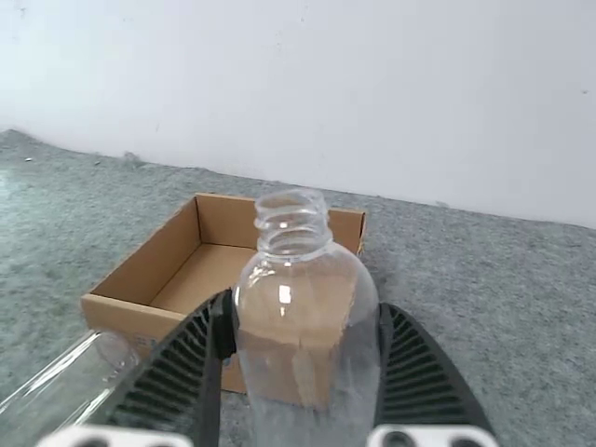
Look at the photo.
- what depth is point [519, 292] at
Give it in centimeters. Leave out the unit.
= 30.7
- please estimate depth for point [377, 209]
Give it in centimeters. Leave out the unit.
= 41.2
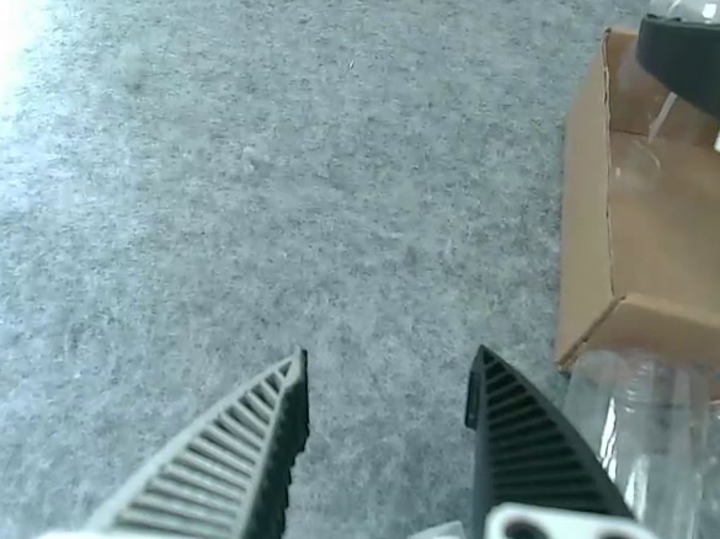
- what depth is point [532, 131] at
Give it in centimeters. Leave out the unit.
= 28.9
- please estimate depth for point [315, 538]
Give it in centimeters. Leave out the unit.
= 18.6
